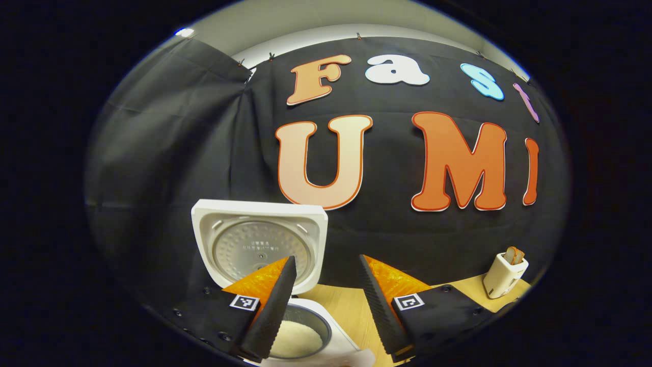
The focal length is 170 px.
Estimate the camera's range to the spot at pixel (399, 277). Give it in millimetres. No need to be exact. Around 92 mm.
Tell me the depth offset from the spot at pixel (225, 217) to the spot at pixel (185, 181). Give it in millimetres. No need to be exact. 221 mm, approximately.
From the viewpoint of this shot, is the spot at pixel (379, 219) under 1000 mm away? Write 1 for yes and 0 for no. 1
